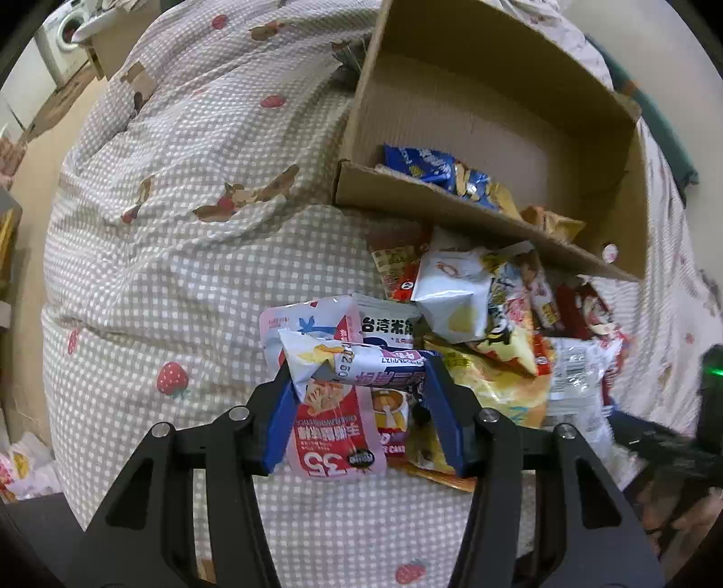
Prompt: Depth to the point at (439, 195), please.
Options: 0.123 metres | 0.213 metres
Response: 0.123 metres

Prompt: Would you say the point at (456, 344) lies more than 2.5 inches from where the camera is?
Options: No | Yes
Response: Yes

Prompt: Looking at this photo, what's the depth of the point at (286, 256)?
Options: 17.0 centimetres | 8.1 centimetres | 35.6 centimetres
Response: 17.0 centimetres

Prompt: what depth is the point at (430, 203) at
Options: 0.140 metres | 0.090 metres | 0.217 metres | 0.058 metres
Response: 0.140 metres

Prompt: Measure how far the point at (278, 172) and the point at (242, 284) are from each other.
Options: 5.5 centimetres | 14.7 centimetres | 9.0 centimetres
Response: 9.0 centimetres

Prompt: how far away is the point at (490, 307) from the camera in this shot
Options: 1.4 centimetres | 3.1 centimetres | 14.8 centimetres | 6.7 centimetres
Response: 14.8 centimetres

